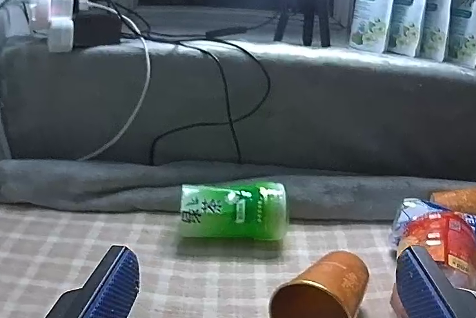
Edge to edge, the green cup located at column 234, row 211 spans six centimetres.
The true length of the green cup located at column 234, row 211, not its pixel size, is eleven centimetres.
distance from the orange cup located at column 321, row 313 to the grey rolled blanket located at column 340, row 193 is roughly eighteen centimetres
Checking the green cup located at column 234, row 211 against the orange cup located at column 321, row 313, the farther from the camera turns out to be the green cup.
